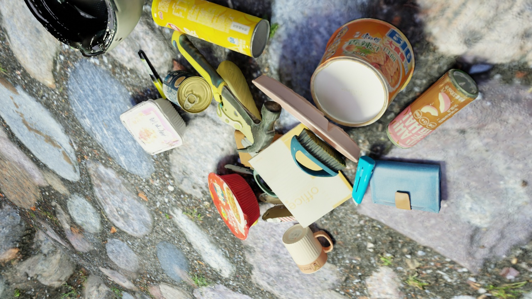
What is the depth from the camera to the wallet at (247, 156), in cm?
87.8
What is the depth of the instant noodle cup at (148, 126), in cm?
98.2
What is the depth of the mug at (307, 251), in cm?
99.2
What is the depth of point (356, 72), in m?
0.548
